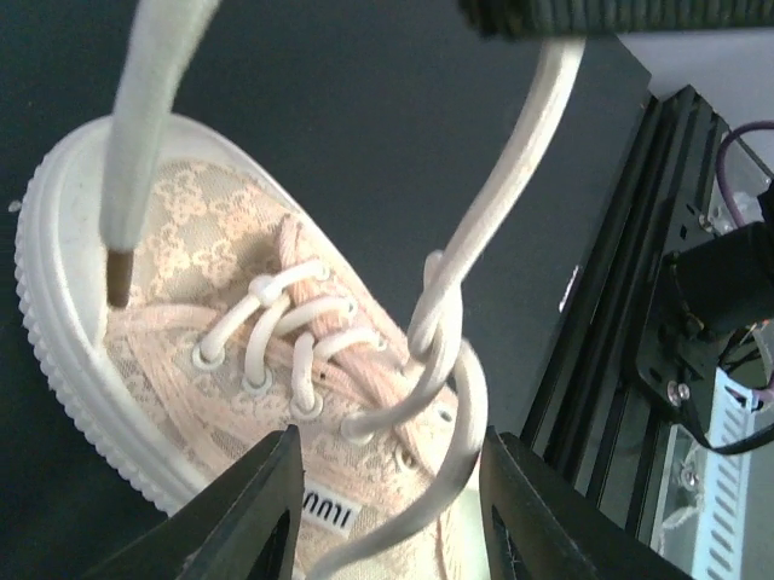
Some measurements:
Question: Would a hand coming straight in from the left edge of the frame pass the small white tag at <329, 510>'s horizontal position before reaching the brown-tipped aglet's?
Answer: no

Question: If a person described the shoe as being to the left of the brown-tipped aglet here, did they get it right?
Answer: no

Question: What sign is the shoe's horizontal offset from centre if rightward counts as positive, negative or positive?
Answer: negative

